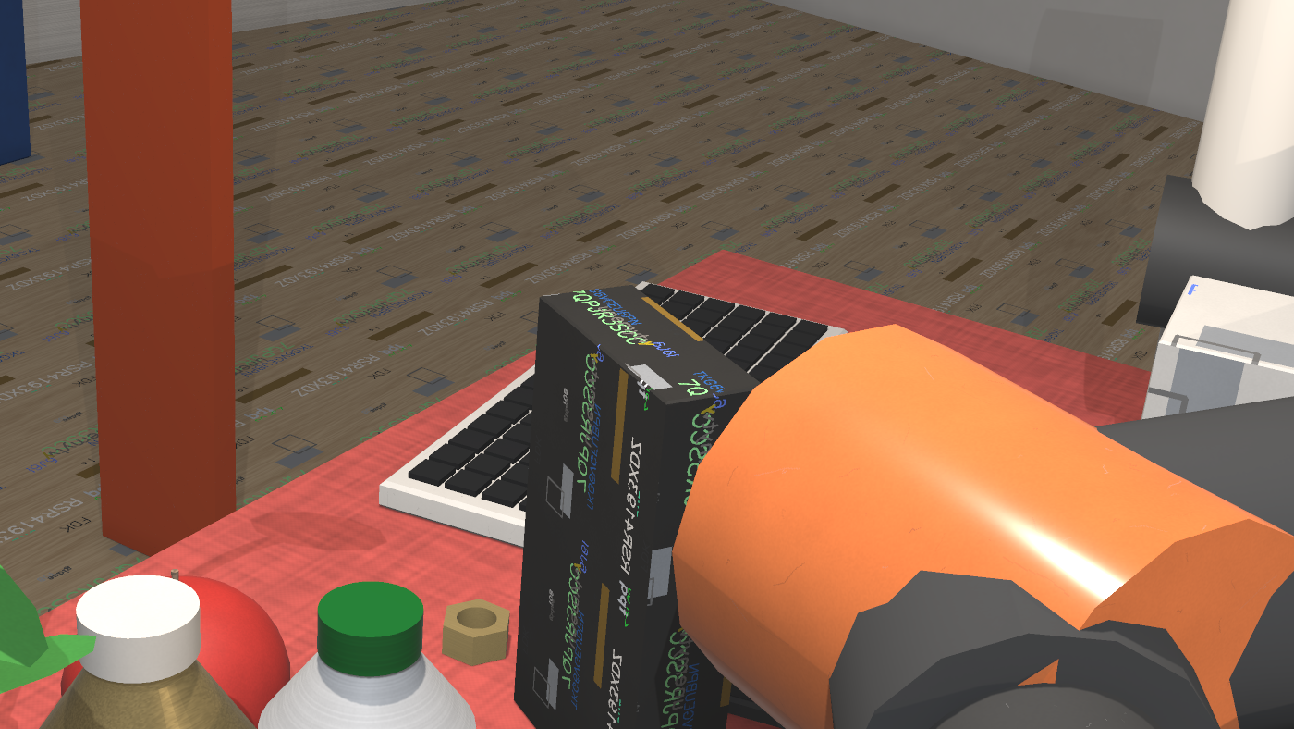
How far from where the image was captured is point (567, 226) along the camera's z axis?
329.0 cm

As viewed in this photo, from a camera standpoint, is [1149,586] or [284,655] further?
[284,655]

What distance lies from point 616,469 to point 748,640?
0.169m

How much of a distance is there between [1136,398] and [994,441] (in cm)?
64.2

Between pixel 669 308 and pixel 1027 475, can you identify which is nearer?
pixel 1027 475

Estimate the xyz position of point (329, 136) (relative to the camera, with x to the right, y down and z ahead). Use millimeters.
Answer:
(-626, -450, 3647)

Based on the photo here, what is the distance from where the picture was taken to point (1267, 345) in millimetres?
568

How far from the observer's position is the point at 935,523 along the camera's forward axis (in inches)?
16.27

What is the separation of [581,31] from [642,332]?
13.239 ft

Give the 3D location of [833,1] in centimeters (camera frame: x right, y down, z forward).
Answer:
(49.4, -96.2, 490.3)

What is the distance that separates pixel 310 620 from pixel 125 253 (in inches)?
52.51

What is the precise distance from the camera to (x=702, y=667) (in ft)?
2.074

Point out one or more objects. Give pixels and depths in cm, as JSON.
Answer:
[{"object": "nut", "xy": [475, 632], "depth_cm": 73.7}]

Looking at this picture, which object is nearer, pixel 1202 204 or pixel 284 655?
pixel 284 655

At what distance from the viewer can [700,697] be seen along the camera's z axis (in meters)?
0.637

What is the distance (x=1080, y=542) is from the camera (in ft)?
1.296

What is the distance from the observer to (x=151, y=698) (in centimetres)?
46.0

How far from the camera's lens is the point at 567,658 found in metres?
0.669
